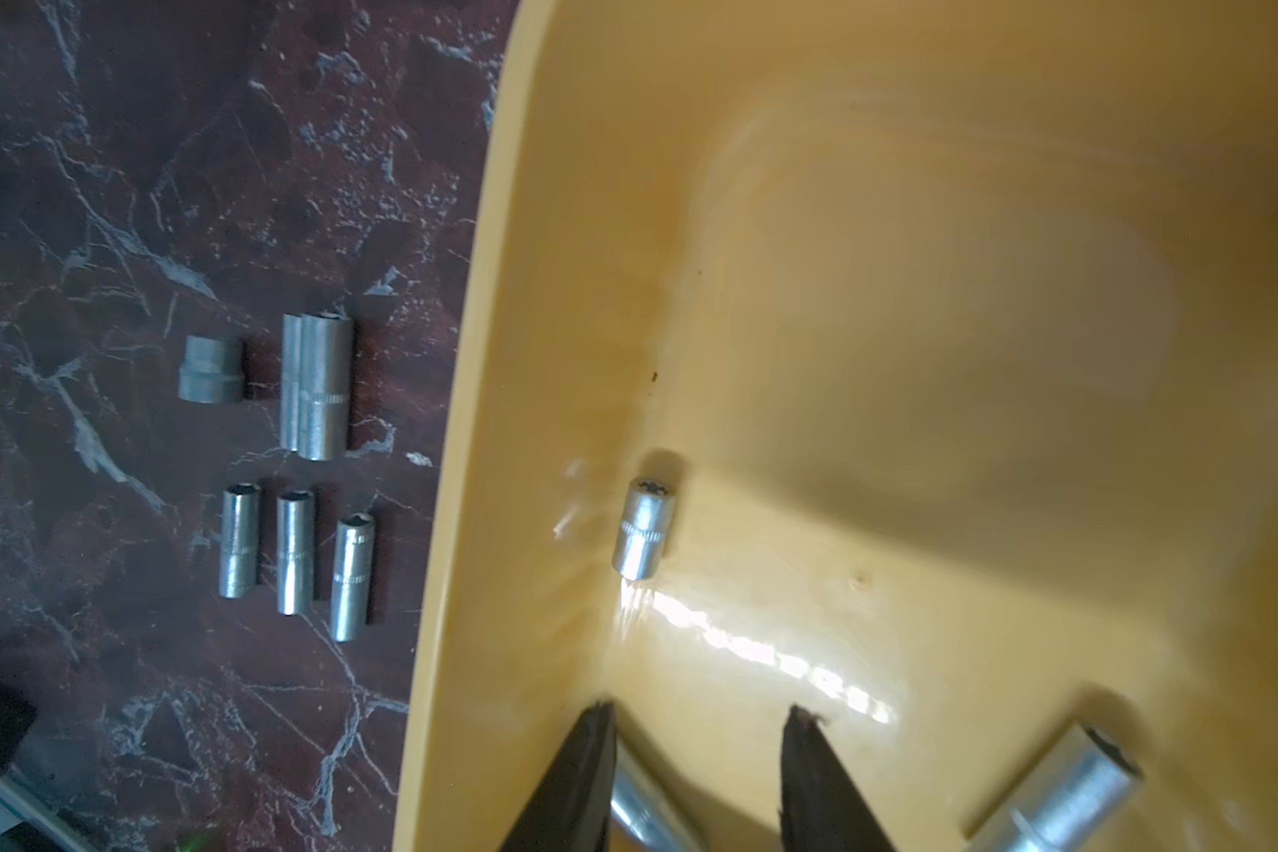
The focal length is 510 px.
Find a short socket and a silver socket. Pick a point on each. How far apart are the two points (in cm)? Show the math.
Short socket: pixel (645, 524), depth ≈ 14.1 cm
Silver socket: pixel (354, 528), depth ≈ 18.5 cm
Gap in the image plane ≈ 11.1 cm
Depth gap = 18.5 - 14.1 = 4.4 cm
Distance = sqrt(gap in the image plane^2 + depth gap^2) = sqrt(11.1^2 + 4.4^2) = 11.9 cm
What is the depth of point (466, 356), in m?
0.089
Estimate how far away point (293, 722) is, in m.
0.229
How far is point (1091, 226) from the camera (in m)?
0.110
